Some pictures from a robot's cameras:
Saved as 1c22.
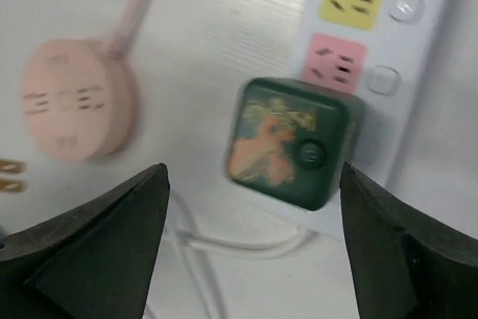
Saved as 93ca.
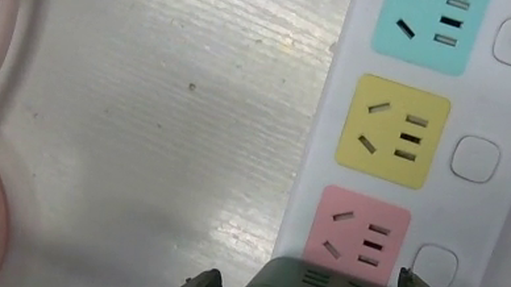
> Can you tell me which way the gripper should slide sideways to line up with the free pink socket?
Right.
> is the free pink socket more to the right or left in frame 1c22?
Right.
